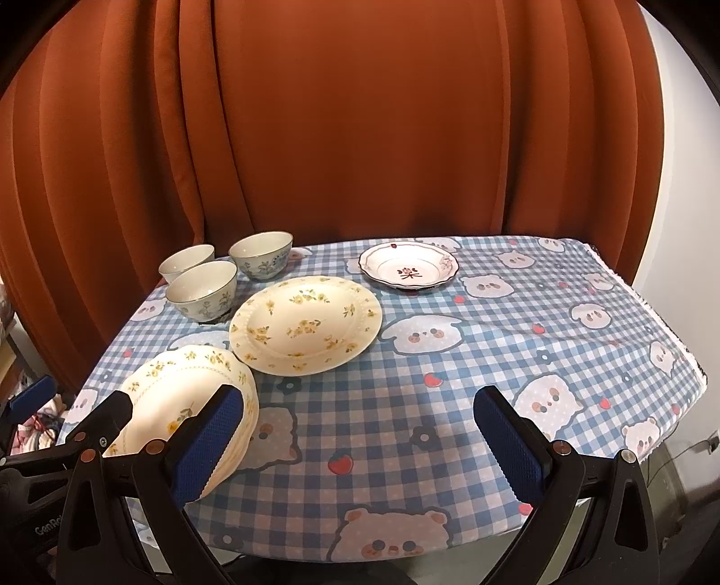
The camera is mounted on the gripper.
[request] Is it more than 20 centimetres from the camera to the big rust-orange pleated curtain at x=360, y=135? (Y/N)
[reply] Y
